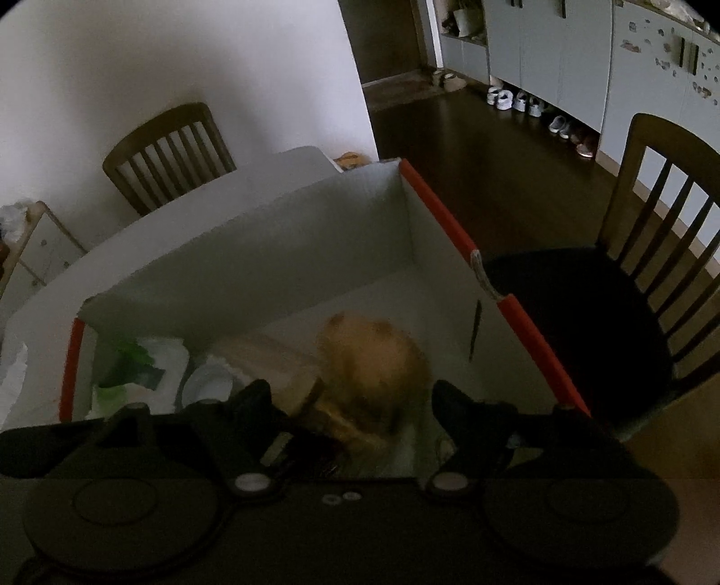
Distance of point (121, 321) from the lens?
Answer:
Approx. 0.219 meters.
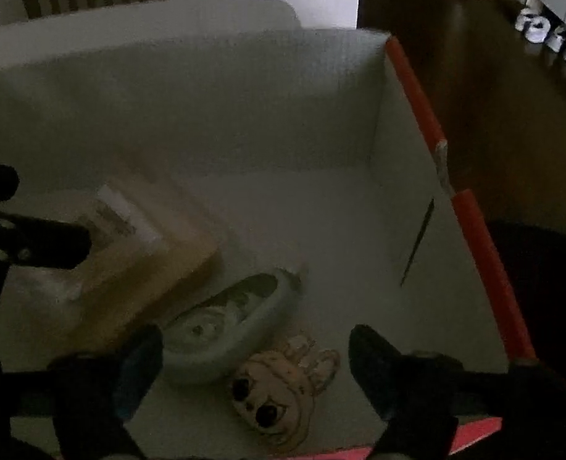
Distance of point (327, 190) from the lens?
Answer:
Approx. 0.302 meters.
